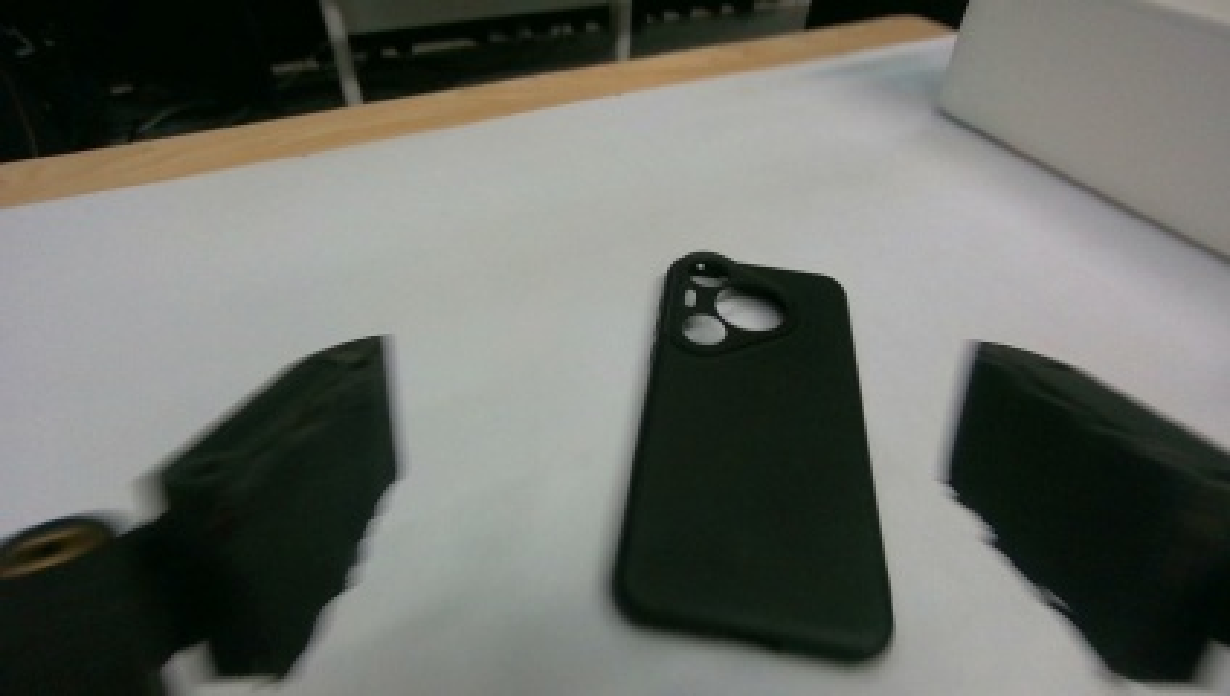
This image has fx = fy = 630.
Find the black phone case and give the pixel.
(752, 465)
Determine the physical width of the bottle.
no bottle in this image
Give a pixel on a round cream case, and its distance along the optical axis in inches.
no round cream case in view
